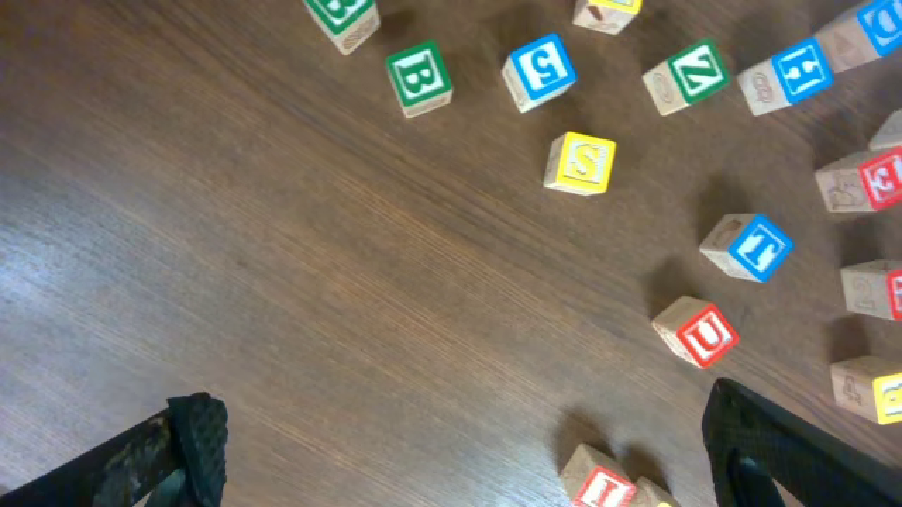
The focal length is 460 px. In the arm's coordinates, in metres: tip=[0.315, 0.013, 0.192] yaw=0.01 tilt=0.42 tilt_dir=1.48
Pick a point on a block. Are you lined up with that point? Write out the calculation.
Block: pixel (537, 72)
Going straight down, the gripper lands at: (436, 292)
Offset right in the image ≈ 0.056 m
Offset up in the image ≈ 0.130 m
Image right, in the arm's axes = (cos(yaw), sin(yaw)) = (cos(0.01), sin(0.01)) = (1.000, 0.010)
Image up, in the arm's axes = (-sin(yaw), cos(yaw)) = (-0.010, 1.000)
Move = offset right × image right + offset up × image up = 0.056 × (1.000, 0.010) + 0.130 × (-0.010, 1.000) = (0.055, 0.131) m
New position = tip + move = (0.315, 0.013) + (0.055, 0.131) = (0.370, 0.144) m
Distance to move = √(0.055² + 0.131²) = 0.142 m
Lined up (within 0.02 m)? 0.142 ≥ 0.02, so no
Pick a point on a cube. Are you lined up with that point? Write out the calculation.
Cube: pixel (747, 245)
Going straight down, the gripper lands at: (436, 292)
Offset right in the image ≈ 0.185 m
Offset up in the image ≈ 0.032 m
Image right, in the arm's axes = (cos(yaw), sin(yaw)) = (cos(0.01), sin(0.01)) = (1.000, 0.010)
Image up, in the arm's axes = (-sin(yaw), cos(yaw)) = (-0.010, 1.000)
Move = offset right × image right + offset up × image up = 0.185 × (1.000, 0.010) + 0.032 × (-0.010, 1.000) = (0.185, 0.034) m
New position = tip + move = (0.315, 0.013) + (0.185, 0.034) = (0.500, 0.047) m
Distance to move = √(0.185² + 0.034²) = 0.188 m
Lined up (within 0.02 m)? 0.188 ≥ 0.02, so no
